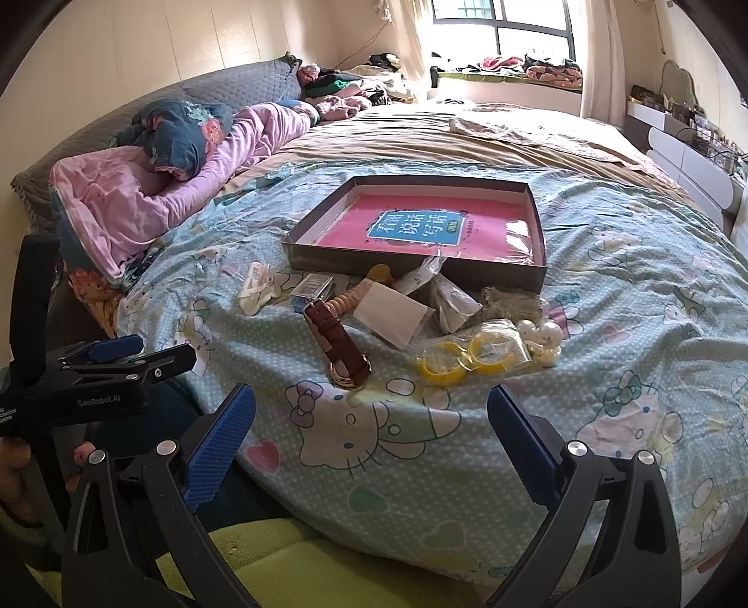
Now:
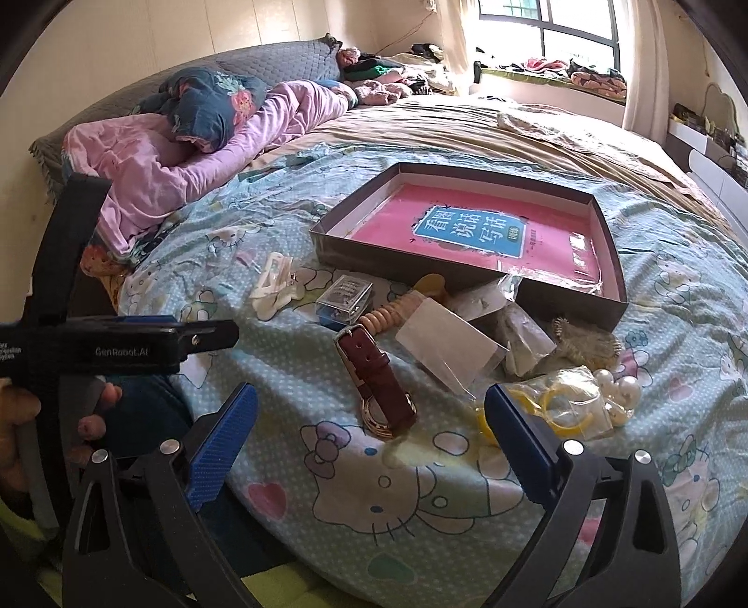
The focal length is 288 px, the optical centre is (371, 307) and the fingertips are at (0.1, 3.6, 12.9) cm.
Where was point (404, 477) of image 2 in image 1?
[364, 412]
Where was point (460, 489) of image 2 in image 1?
[408, 417]
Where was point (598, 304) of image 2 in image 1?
[519, 271]
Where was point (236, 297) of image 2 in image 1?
[225, 301]
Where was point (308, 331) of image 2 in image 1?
[285, 318]
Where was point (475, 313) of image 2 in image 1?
[411, 288]
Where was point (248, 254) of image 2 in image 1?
[231, 267]
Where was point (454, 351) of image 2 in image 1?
[397, 318]
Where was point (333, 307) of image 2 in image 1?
[303, 296]
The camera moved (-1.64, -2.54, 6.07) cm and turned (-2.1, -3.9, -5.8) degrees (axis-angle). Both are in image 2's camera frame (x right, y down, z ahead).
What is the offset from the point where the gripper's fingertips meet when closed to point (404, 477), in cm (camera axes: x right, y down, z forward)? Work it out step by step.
Same point in image 1: (364, 412)
Lens distortion: too large to triangulate
Depth by eye ~ 13.6 cm
Right of the camera ~ 1.8 cm
Down from the camera ~ 9.3 cm
Offset = (right, down, depth) - fingertips = (1.8, 9.3, 13.6) - (0.1, 3.6, 12.9) = (1.7, 5.7, 0.7) cm
Between the fingers? no
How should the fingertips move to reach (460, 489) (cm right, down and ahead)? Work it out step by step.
Same point in image 1: (408, 417)
Lens distortion: too large to triangulate
Depth by eye ~ 12.4 cm
Right of the camera ~ 4.7 cm
Down from the camera ~ 9.6 cm
Offset = (right, down, depth) - fingertips = (4.7, 9.6, 12.4) - (0.1, 3.6, 12.9) = (4.6, 6.0, -0.5) cm
Between the fingers? no
